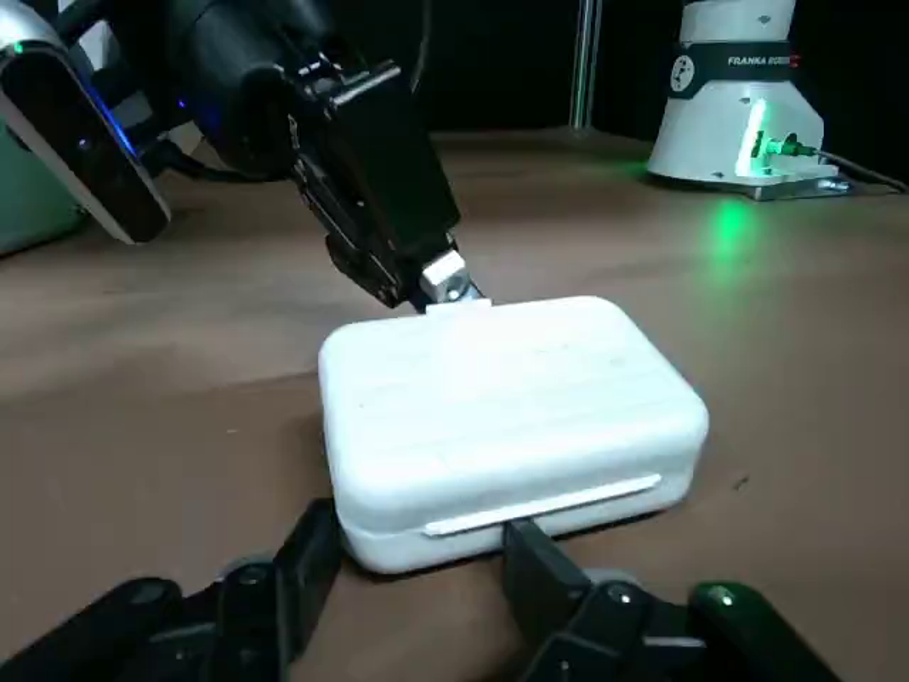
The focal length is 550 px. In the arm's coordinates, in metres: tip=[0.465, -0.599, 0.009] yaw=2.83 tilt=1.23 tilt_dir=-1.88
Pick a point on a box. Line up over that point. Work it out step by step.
Box: pixel (497, 405)
Where the gripper would land: (427, 527)
Gap right in the image ≈ 0.020 m
Gap up in the image ≈ 0.011 m
Image right, in the arm's axes = (cos(yaw), sin(yaw)) = (cos(2.83), sin(2.83)) = (-0.952, 0.307)
Image up, in the arm's axes = (-sin(yaw), cos(yaw)) = (-0.307, -0.952)
Move = gap right × image right + gap up × image up = 0.020 × (-0.952, 0.307) + 0.011 × (-0.307, -0.952) = (-0.022, -0.004) m
New position = tip + move = (0.465, -0.599) + (-0.022, -0.004) = (0.443, -0.603) m
Distance to move = √((-0.022)² + (-0.004)²) = 0.022 m
Lined up before moving (within 0.02 m)? 0.022 ≥ 0.02, so no
